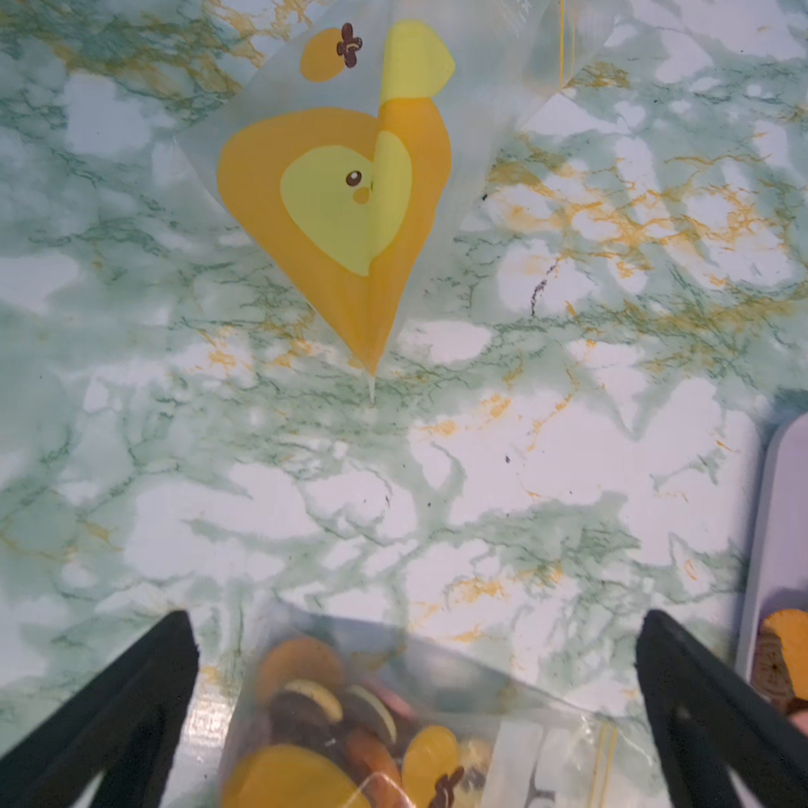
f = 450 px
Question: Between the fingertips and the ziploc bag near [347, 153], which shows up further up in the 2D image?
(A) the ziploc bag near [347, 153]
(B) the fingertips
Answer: (A) the ziploc bag near [347, 153]

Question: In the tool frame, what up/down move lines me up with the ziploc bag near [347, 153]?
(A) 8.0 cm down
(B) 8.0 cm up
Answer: (B) 8.0 cm up

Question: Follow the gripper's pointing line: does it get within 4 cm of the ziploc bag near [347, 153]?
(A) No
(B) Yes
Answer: (A) No

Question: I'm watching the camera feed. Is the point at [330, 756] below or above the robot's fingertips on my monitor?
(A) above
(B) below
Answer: (B) below

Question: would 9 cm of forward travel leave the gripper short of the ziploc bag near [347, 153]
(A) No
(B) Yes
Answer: (B) Yes

